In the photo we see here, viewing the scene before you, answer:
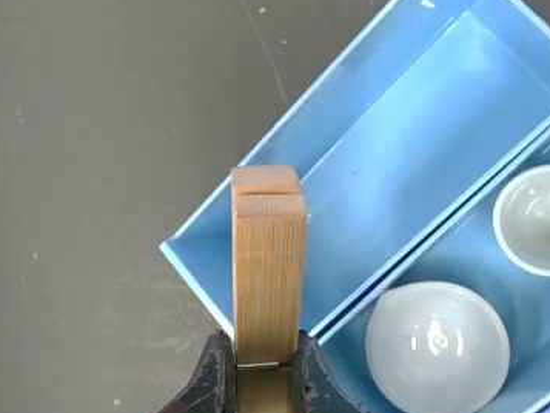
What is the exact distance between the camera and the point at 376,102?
11.93 inches

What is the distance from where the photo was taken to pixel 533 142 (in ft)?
0.70

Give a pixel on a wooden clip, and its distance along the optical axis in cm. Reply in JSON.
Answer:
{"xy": [265, 258], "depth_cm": 11.3}

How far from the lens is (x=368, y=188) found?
1.004ft

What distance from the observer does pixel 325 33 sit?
12.36 inches

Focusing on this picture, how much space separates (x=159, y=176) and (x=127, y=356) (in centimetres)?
11.1

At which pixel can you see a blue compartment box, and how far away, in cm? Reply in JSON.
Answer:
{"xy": [301, 141], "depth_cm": 27.6}

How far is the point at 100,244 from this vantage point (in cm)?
36.6

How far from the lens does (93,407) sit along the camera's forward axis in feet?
1.22

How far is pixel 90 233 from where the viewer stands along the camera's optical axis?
14.50 inches

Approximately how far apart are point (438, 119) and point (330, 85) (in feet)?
0.23

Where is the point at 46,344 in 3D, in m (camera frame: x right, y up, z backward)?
(-0.147, -0.089, -0.383)

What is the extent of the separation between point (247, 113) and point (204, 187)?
0.05 metres

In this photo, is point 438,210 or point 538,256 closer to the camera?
point 538,256

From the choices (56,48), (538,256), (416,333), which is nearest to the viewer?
(538,256)

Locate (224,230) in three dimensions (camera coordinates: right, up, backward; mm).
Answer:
(-24, -11, -282)

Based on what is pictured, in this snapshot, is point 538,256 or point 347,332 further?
point 347,332

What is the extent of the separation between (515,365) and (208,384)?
218mm

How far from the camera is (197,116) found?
1.117 feet
